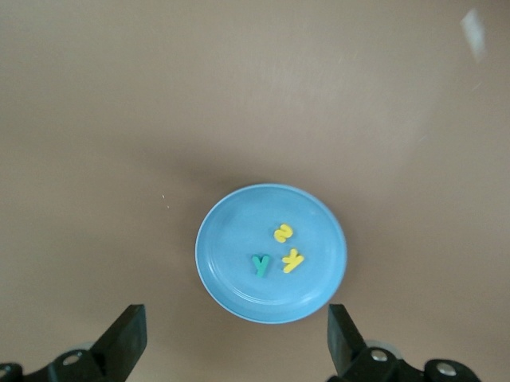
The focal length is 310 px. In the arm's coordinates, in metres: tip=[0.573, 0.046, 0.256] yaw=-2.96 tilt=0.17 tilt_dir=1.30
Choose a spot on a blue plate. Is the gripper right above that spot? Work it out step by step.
Blue plate: pixel (236, 234)
Spot straight below the gripper: (263, 196)
Error right in the image ≈ -0.039 m
Error up in the image ≈ -0.055 m
Image right, in the arm's axes = (cos(yaw), sin(yaw)) = (cos(-2.96), sin(-2.96)) = (-0.984, -0.181)
Image up, in the arm's axes = (-sin(yaw), cos(yaw)) = (0.181, -0.984)
Move = error right × image right + error up × image up = -0.039 × (-0.984, -0.181) + (-0.055) × (0.181, -0.984) = (0.028, 0.061) m
Goal = tip + move = (0.573, 0.046) + (0.028, 0.061) = (0.601, 0.107) m
Length of the move = √(0.028² + 0.061²) = 0.067 m
Lined up (within 0.02 m)? 0.067 ≥ 0.02, so no
